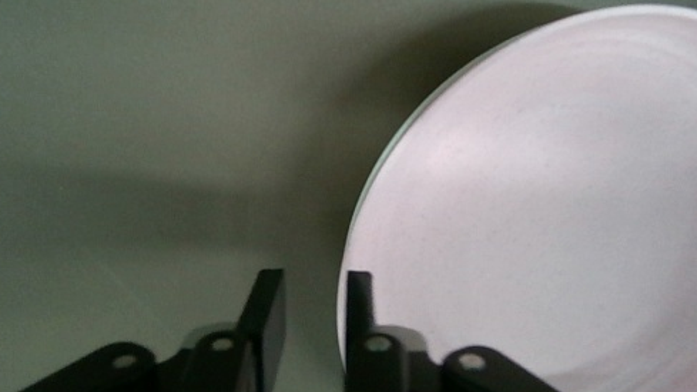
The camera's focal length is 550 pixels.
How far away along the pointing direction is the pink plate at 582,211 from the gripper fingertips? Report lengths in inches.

2.1 in

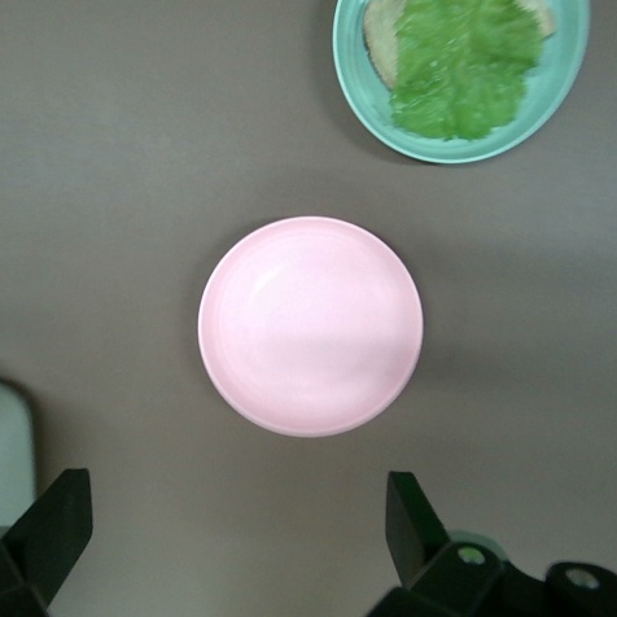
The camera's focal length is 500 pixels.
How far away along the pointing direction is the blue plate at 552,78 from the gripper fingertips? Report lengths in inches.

10.4 in

